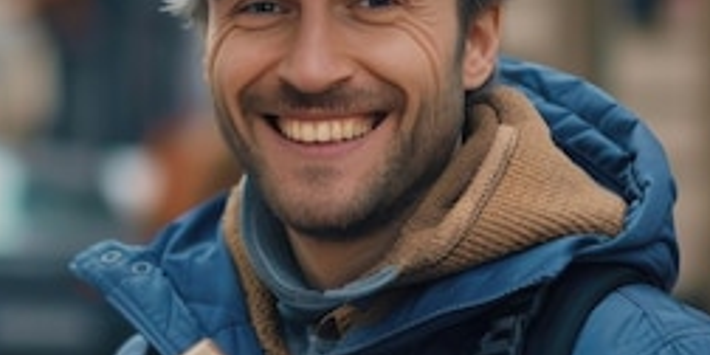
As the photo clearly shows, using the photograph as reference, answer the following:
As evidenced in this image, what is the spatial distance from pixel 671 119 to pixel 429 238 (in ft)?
45.2

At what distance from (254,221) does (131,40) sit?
131 feet

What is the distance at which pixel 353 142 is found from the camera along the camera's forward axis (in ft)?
6.78

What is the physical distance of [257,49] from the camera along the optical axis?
6.86 ft

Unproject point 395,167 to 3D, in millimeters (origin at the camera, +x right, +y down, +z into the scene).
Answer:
(35, -9, 2060)

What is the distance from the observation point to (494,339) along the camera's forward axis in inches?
76.1

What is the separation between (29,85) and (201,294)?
57222 millimetres

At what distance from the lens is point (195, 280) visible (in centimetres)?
228

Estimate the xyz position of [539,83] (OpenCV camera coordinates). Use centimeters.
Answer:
(18, -9, 232)

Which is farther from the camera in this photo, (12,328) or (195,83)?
(195,83)

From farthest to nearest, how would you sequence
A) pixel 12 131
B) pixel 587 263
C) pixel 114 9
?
1. pixel 12 131
2. pixel 114 9
3. pixel 587 263

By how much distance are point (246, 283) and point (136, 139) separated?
39380mm

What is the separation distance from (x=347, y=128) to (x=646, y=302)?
12.4 inches

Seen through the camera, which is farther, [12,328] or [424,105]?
[12,328]

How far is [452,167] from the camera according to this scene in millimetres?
2096

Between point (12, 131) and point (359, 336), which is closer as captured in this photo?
point (359, 336)

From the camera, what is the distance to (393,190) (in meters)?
2.06

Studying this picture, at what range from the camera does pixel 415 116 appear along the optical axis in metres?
2.07

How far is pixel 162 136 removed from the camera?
19871 mm

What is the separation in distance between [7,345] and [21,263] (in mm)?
467

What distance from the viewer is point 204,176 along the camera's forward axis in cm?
1313

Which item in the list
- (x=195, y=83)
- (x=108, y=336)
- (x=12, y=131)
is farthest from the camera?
(x=12, y=131)

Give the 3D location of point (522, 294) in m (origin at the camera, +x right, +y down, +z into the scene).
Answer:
(0.14, 0.10, 1.96)
